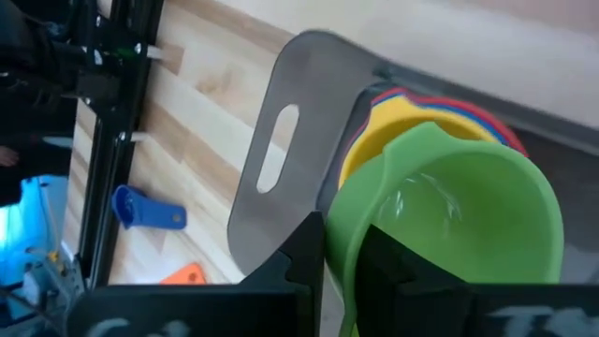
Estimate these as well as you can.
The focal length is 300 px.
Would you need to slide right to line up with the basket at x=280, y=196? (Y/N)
N

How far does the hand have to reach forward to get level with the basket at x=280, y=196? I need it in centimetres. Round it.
Close to 14 cm.

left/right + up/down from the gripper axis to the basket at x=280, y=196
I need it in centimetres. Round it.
It's 3 cm to the left and 5 cm down in the gripper's frame.

